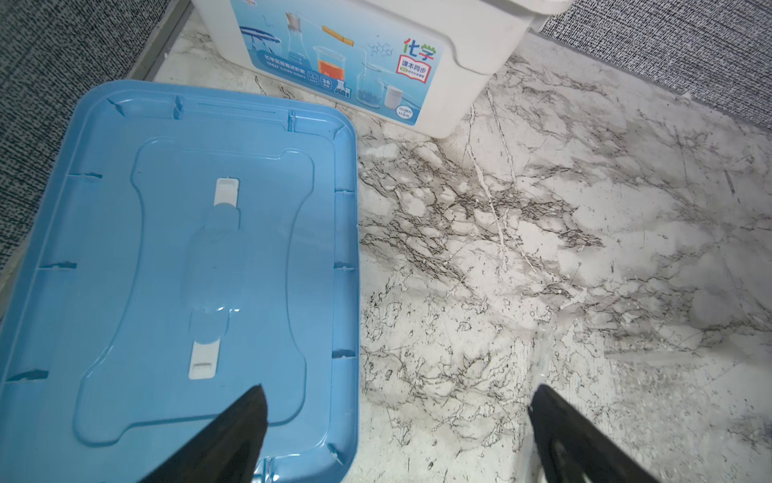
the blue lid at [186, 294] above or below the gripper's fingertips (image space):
above
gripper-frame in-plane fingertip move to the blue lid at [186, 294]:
17.5 centimetres to the left; 4.6 centimetres down
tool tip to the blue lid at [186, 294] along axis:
12.7 centimetres
